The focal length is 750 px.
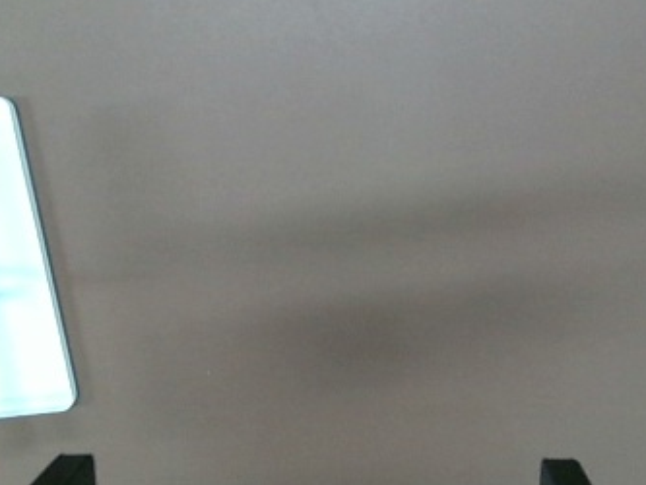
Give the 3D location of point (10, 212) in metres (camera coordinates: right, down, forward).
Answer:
(-0.227, -0.023, 0.560)

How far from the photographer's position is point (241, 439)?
1.938ft

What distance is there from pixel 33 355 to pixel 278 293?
193mm

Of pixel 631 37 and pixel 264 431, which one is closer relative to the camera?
pixel 631 37

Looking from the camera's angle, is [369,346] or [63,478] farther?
[369,346]

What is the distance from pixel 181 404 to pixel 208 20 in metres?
0.29

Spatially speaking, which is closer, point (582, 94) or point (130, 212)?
point (582, 94)

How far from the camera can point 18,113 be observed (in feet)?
1.79

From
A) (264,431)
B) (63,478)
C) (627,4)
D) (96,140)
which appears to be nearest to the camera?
(63,478)

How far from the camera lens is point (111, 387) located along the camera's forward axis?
590 mm

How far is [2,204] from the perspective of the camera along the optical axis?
56.0 centimetres

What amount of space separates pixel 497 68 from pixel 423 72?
2.00 inches

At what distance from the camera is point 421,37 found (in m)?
0.51

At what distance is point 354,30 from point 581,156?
0.18 meters

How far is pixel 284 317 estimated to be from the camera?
0.56 meters

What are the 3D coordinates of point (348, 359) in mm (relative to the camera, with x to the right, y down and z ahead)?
(19, 86, 567)

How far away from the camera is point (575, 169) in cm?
51.7

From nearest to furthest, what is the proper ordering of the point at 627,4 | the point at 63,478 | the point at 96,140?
the point at 63,478
the point at 627,4
the point at 96,140

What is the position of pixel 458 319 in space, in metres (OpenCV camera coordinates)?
(0.100, 0.055, 0.551)

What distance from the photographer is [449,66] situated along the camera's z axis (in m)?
0.51

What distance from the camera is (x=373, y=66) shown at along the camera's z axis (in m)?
0.51

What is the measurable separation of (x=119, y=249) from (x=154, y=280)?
0.112 ft

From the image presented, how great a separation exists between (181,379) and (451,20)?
0.33m
